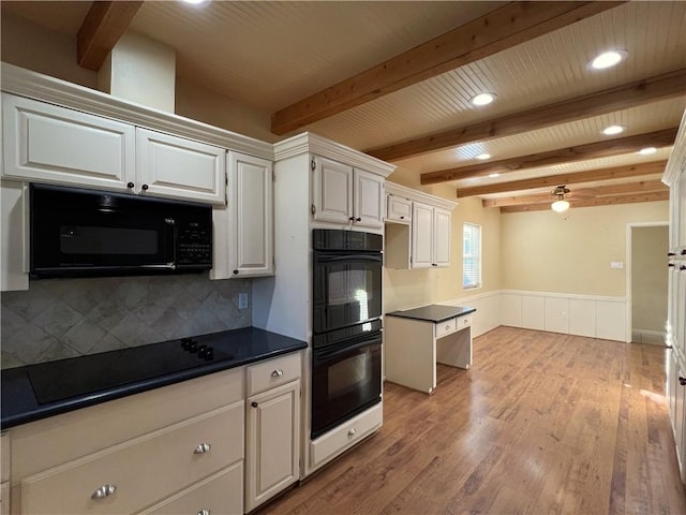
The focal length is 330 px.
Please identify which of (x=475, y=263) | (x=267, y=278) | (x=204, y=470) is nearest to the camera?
(x=204, y=470)

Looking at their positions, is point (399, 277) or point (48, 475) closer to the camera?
point (48, 475)

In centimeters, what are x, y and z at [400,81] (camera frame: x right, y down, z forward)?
(35, -109, 202)

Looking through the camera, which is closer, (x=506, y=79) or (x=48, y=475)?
(x=48, y=475)

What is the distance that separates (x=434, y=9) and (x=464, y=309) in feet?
11.7

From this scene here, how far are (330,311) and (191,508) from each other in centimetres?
131

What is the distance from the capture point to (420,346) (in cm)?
378

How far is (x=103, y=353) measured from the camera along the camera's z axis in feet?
6.23

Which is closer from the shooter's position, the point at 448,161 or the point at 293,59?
the point at 293,59

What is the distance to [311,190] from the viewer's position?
7.30 feet

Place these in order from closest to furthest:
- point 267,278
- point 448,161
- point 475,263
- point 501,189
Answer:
point 267,278, point 448,161, point 501,189, point 475,263

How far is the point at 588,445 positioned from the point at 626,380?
213 cm

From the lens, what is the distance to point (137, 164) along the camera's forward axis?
5.76 feet

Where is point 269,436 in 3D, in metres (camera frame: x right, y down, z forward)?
(-0.45, 1.09, 2.00)

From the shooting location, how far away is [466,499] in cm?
211

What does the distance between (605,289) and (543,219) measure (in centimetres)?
169

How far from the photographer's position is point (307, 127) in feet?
10.4

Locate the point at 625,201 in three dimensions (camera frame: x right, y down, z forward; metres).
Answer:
(5.07, -1.01, 5.89)

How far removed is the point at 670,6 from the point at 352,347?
2607 mm

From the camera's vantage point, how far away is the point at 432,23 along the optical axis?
1.75 metres

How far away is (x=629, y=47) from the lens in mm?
1909

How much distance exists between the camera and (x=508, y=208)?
23.4 ft

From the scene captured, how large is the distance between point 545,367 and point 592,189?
3136 mm
